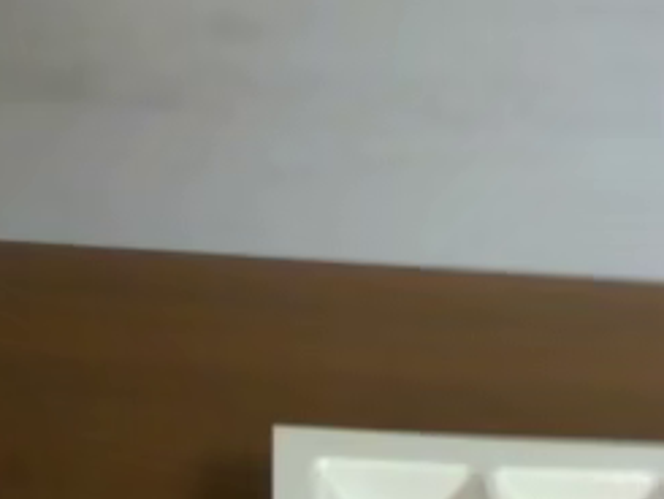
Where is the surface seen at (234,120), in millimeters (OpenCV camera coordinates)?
(-70, -91, 615)

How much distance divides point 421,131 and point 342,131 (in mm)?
55

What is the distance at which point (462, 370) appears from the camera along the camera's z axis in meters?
0.548

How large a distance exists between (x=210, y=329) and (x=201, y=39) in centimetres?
19.6

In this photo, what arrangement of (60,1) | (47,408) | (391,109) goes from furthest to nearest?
1. (391,109)
2. (60,1)
3. (47,408)

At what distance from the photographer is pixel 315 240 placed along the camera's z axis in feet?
2.150

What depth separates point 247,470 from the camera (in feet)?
1.462

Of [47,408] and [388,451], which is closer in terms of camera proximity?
[388,451]

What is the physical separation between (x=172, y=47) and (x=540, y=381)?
1.057 ft

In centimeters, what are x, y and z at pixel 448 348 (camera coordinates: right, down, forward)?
(7.2, 6.2, 56.9)

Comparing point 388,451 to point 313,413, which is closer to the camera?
point 388,451

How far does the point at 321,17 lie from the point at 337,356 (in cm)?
22.5

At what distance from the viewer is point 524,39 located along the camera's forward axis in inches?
23.73

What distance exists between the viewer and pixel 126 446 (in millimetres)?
452

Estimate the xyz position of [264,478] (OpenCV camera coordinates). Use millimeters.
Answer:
(-35, 115, 443)

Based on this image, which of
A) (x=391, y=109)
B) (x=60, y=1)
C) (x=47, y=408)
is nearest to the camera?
(x=47, y=408)

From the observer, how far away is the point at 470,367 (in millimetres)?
552

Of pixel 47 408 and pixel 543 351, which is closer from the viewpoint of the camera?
pixel 47 408

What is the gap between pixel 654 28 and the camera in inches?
23.78

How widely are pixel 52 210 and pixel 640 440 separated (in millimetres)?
419

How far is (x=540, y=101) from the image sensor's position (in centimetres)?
62.0

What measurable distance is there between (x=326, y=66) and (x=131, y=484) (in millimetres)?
312

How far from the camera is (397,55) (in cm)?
60.2
